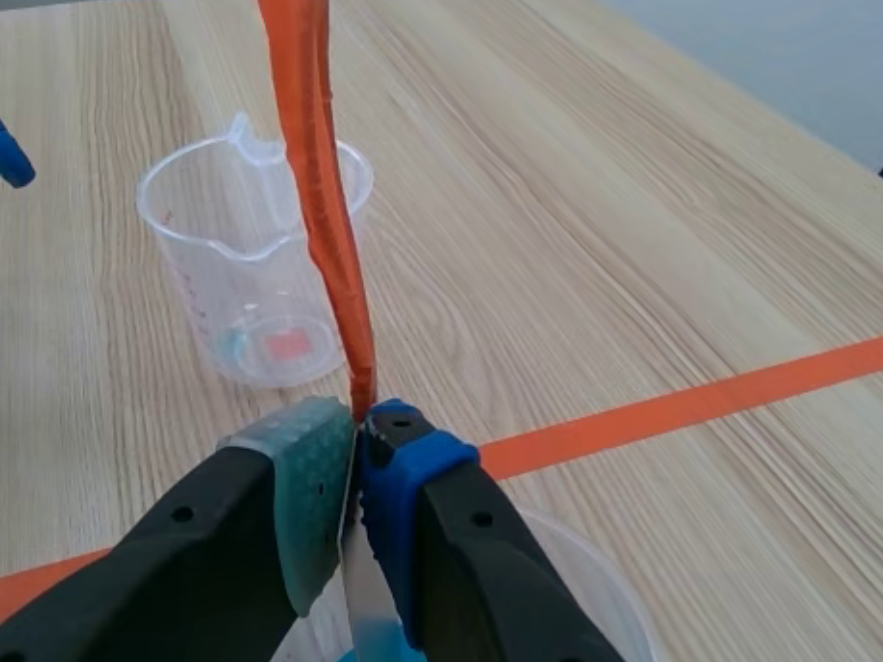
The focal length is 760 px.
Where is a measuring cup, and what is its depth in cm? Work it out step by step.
Pixel: (220, 201)
Opposite edges: (196, 144), (301, 384)
Size in pixels = √((301 − 196)² + (384 − 144)²) = 262 px
Actual size ≈ 11.3 cm
Distance from the camera = focal length × actual size / size in pixels = 760 × 11.3 / 262 = 32.8 cm
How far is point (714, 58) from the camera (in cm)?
89.7
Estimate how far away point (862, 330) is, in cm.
36.6
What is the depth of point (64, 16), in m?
0.694
